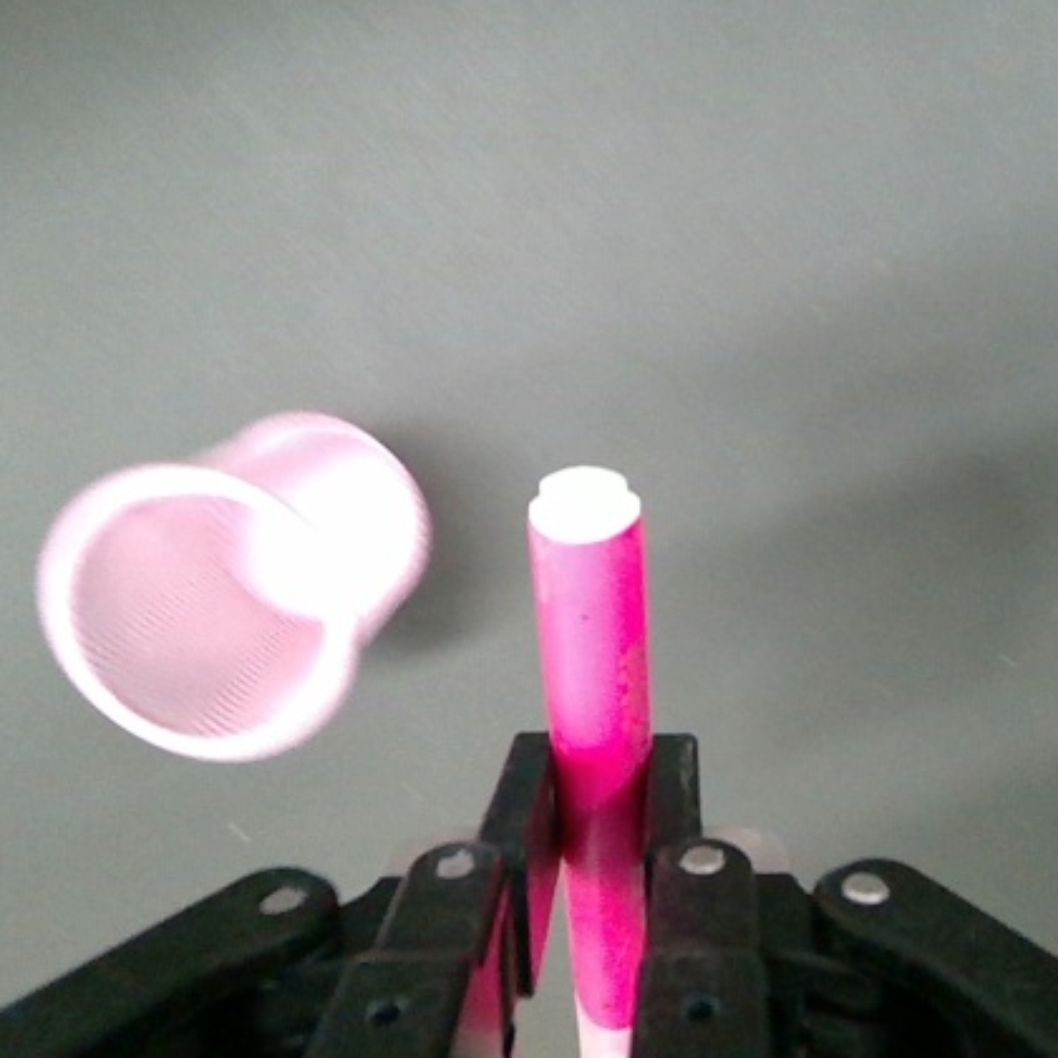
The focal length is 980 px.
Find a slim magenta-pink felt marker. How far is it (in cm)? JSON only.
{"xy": [588, 631], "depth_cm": 13.2}
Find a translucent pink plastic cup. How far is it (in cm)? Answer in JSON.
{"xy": [233, 580], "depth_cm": 35.9}
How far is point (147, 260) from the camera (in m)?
0.36
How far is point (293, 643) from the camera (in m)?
0.33
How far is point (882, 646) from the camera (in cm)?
38.4
